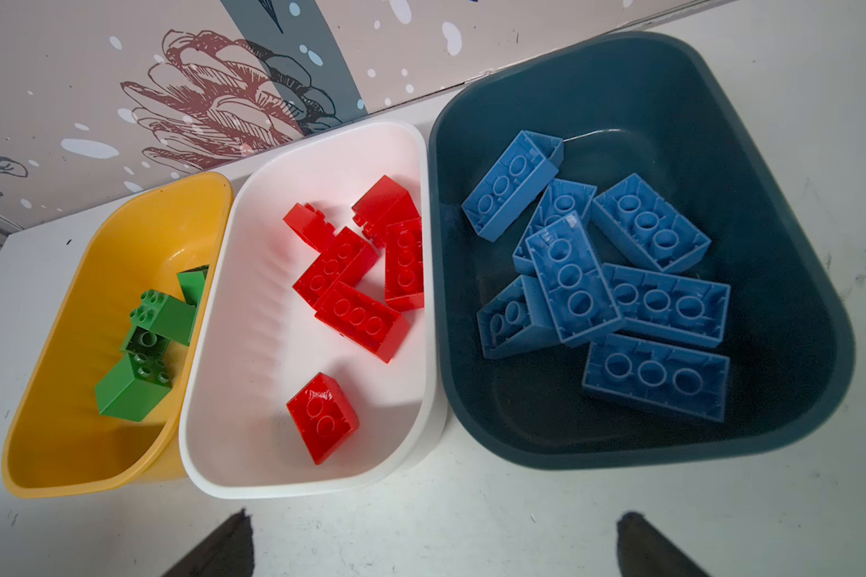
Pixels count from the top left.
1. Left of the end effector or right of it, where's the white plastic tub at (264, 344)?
left
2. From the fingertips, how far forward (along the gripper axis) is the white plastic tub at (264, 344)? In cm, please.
19.0
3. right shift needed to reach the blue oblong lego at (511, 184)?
yes
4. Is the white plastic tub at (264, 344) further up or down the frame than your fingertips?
up
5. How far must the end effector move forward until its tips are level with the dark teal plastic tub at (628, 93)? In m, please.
0.230
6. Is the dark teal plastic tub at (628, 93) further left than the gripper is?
no
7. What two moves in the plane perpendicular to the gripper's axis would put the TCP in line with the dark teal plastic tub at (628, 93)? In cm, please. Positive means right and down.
[13.7, -10.5]
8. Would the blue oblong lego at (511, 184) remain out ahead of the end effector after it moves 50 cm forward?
no
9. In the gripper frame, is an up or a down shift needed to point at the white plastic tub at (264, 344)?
down
